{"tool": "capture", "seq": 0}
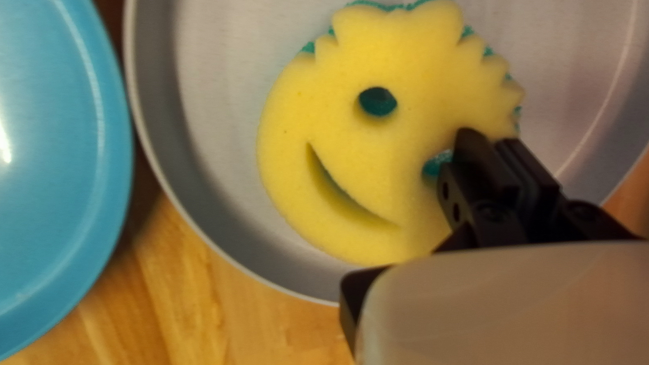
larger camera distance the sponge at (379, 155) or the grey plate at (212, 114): The grey plate
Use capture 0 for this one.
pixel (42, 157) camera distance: 0.176 m
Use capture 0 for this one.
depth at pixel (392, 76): 0.144 m
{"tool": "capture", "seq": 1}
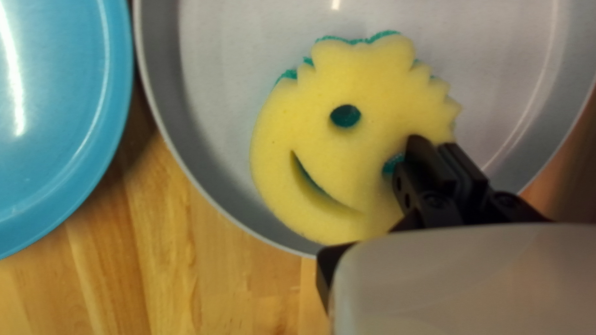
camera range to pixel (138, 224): 0.198 m
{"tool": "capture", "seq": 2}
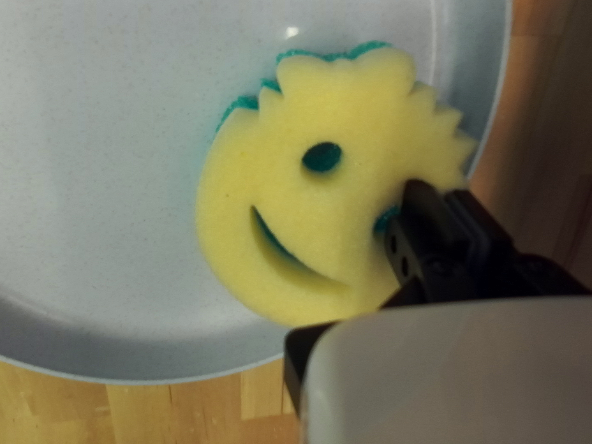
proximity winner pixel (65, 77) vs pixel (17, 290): Pixel (65, 77)
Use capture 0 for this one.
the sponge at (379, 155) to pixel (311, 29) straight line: 0.066 m
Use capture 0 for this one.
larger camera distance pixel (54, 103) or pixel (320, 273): Pixel (320, 273)
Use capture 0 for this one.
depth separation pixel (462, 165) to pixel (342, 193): 0.027 m
